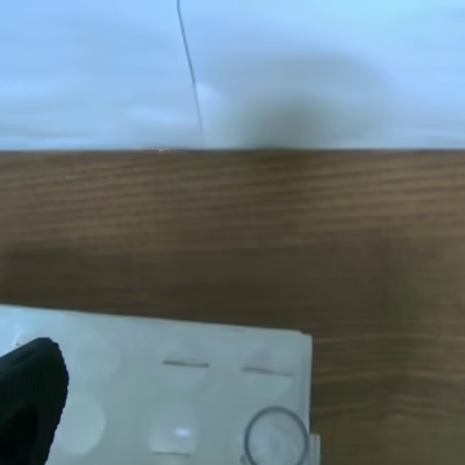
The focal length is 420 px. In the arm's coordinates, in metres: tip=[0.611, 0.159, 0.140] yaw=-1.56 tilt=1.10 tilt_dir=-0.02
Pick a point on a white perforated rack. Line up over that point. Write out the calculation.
White perforated rack: at (173, 380)
Spot straight below the gripper: (272, 398)
Error right in the image ≈ -0.036 m
Error up in the image ≈ 0.004 m
Image right, in the arm's axes = (cos(yaw), sin(yaw)) = (cos(-1.56), sin(-1.56)) = (0.011, -1.000)
Image up, in the arm's axes = (-sin(yaw), cos(yaw)) = (1.000, 0.011)
Move = error right · image right + error up · image up = -0.036 · (0.011, -1.000) + 0.004 · (1.000, 0.011) = (0.004, 0.036) m
Target = tip + move = (0.611, 0.159) + (0.004, 0.036) = (0.615, 0.195) m
Length of the move = √(0.004² + 0.036²) = 0.036 m
Already lined up (within 0.02 m)? 0.036 ≥ 0.02, so no
